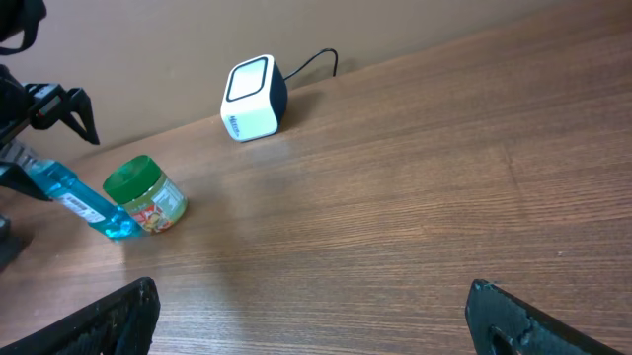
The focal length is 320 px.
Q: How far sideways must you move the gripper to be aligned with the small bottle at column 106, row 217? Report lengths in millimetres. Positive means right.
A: -275
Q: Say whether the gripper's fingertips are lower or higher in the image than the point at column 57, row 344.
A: higher
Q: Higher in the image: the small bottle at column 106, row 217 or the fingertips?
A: the small bottle at column 106, row 217
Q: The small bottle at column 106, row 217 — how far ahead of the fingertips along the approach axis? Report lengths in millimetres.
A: 285
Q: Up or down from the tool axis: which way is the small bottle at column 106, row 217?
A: down
